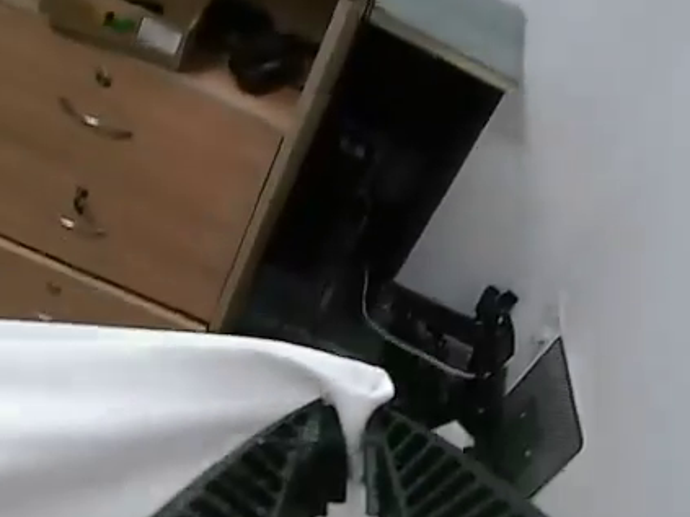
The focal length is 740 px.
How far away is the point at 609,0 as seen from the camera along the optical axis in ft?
4.004

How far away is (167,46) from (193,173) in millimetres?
173

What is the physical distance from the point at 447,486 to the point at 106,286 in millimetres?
1146

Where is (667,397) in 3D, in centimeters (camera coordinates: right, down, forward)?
(38.4, 16.5, 85.2)

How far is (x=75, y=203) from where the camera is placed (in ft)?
3.638

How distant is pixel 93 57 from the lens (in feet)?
3.239

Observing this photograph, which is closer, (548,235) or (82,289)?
(82,289)

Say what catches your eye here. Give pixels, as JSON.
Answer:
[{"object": "shirt", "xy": [103, 402]}]

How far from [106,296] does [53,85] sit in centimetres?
33.2

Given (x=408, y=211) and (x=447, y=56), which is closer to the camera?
(x=447, y=56)

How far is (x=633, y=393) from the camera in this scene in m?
0.923

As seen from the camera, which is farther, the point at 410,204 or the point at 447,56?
the point at 410,204

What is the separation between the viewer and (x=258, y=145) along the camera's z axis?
102.6 cm

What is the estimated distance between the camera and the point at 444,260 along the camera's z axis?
1488 mm

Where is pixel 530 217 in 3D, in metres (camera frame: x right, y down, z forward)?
(0.358, -0.079, 1.408)

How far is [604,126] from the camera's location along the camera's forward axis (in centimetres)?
128.8

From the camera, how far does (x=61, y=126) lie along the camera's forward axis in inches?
41.15

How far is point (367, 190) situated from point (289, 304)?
299mm
